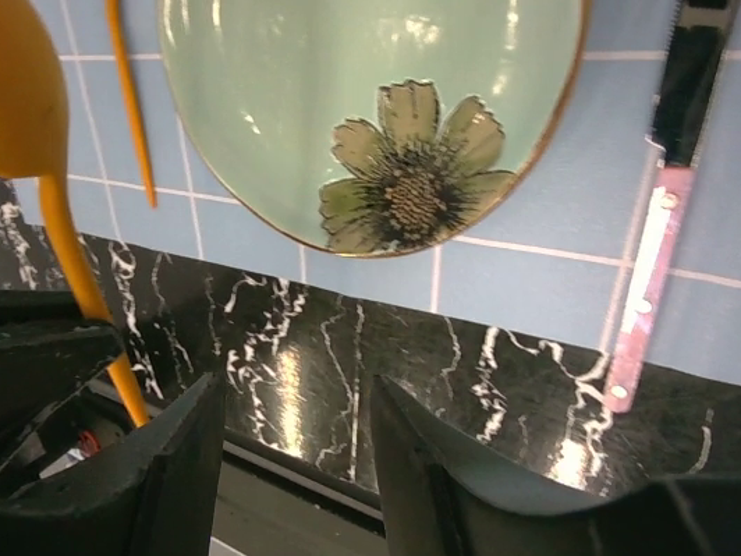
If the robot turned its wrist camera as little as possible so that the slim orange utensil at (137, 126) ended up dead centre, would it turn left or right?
Left.
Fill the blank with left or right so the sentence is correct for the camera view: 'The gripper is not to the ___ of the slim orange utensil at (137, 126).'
Left.
